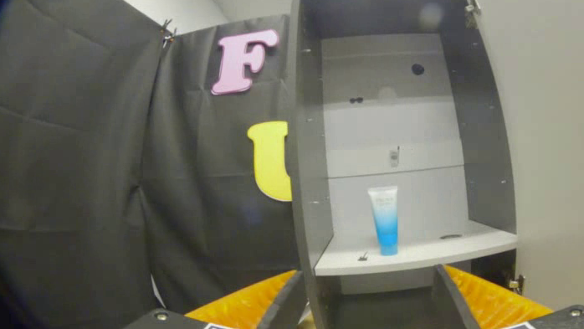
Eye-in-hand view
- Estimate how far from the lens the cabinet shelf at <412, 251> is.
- 0.450 m
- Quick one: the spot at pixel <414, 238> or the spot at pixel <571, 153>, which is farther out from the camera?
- the spot at pixel <414, 238>
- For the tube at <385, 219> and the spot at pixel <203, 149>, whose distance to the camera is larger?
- the spot at pixel <203, 149>
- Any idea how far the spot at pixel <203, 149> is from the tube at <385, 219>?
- 0.860 m
